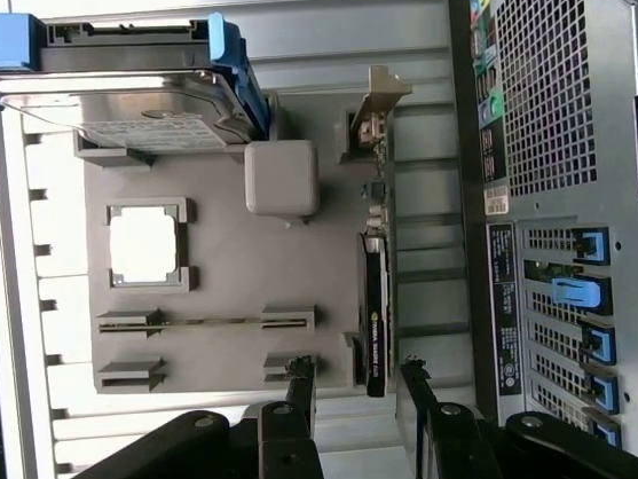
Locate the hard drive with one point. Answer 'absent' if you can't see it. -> x=139, y=107
